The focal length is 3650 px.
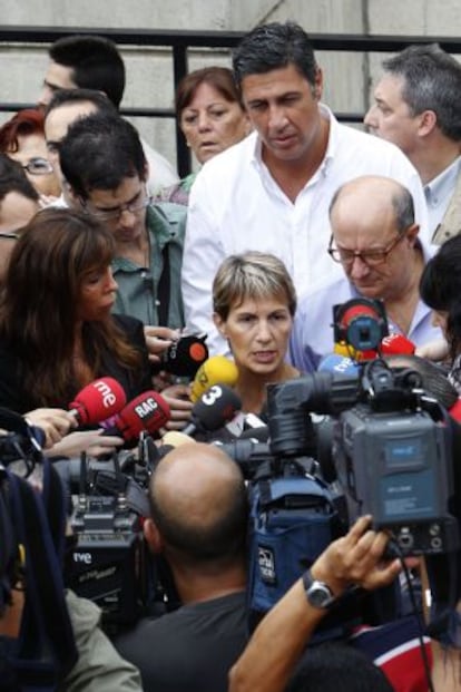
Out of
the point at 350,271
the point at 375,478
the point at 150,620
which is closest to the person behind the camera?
the point at 375,478

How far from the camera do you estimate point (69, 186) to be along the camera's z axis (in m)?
12.5

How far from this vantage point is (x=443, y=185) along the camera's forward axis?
13931 mm

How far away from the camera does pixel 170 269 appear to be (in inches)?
505

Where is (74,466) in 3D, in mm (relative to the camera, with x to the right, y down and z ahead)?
(-422, 324, 9849)

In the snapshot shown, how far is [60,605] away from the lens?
8.16 meters

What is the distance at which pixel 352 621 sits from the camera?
891cm

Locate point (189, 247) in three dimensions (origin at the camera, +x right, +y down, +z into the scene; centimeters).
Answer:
(-14, -34, 1272)

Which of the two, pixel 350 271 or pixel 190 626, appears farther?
pixel 350 271

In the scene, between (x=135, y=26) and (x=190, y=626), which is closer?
(x=190, y=626)

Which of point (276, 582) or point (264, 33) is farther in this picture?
point (264, 33)

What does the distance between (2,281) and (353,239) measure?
1124 millimetres

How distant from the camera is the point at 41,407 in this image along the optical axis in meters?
11.1

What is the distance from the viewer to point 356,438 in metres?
7.94

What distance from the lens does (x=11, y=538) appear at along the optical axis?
797 cm

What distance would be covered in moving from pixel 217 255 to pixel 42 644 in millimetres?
4695

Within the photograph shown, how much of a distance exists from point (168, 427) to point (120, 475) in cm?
176

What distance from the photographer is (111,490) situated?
9.61 metres

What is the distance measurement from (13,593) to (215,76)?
682 cm

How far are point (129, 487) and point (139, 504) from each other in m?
0.11

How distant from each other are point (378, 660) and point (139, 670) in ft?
2.03

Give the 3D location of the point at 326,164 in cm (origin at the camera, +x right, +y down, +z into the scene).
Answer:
(34, -63, 1272)

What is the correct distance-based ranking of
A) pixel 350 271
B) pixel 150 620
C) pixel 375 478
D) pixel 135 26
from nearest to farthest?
pixel 375 478 → pixel 150 620 → pixel 350 271 → pixel 135 26
